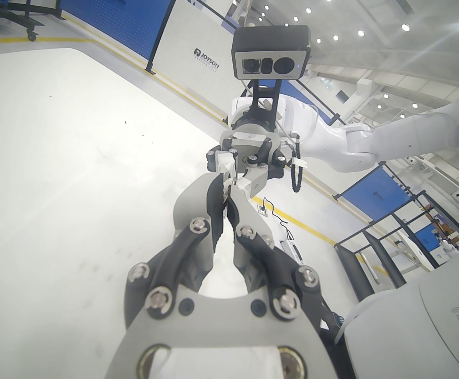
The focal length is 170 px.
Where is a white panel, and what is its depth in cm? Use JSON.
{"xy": [206, 61], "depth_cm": 240.6}
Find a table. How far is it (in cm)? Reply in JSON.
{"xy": [71, 143], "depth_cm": 25.8}
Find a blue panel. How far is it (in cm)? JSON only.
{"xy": [376, 195], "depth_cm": 353.7}
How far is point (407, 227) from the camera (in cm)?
167.9
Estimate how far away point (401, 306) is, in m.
0.291
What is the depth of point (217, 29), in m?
2.160
